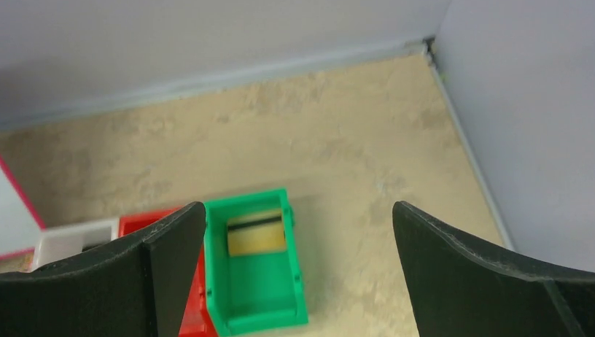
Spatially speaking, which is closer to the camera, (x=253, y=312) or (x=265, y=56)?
(x=253, y=312)

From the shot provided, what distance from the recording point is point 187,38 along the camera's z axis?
552 mm

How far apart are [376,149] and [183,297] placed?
1.528 feet

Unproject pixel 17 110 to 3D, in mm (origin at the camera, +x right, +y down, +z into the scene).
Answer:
(-555, -115, 631)

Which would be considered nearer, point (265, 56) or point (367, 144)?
point (367, 144)

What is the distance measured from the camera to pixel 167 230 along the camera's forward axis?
10.8cm

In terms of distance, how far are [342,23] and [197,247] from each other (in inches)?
21.34

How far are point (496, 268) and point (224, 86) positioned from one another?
24.45 inches

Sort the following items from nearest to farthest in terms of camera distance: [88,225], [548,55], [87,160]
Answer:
[548,55], [88,225], [87,160]

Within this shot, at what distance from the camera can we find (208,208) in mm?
440

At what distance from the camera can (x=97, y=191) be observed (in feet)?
1.834

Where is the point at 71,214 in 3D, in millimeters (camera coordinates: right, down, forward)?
(-391, 79, 546)

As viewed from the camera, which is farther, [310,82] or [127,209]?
[310,82]

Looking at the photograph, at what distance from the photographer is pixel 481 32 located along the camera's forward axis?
47.6 centimetres

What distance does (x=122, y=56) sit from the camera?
564 millimetres

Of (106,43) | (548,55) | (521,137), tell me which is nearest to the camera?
(548,55)

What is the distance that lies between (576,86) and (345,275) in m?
0.356

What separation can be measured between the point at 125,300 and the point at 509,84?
19.82 inches

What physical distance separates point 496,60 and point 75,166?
724 mm

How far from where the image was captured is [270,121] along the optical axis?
0.585 metres

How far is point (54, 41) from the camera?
20.32 inches

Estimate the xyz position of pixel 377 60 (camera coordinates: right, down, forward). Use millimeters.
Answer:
(156, -212, 620)

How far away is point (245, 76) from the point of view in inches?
24.86
